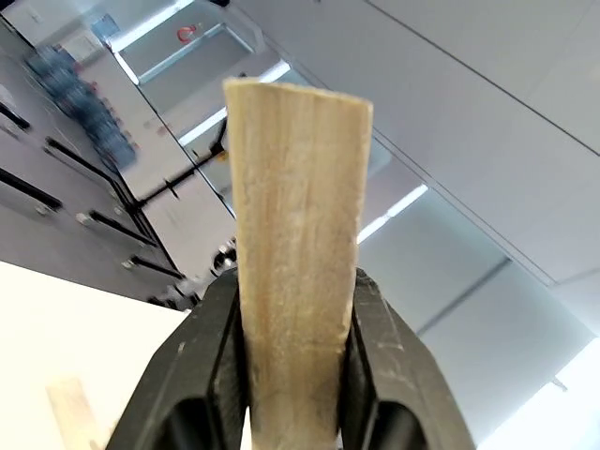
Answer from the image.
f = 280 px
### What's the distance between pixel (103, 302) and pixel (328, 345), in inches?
25.5in.

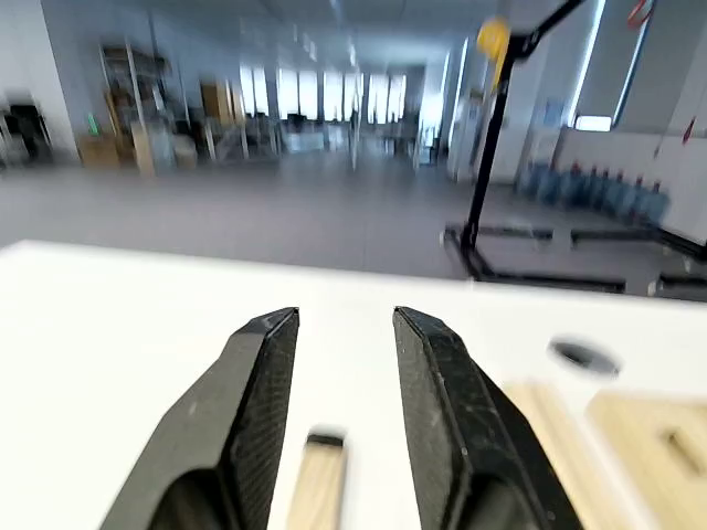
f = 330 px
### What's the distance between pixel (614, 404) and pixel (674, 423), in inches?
1.3in.

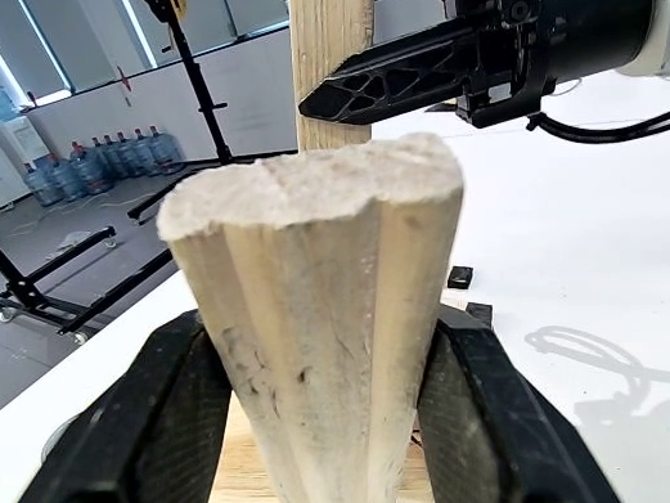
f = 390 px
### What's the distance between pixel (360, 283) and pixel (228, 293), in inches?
0.9in.

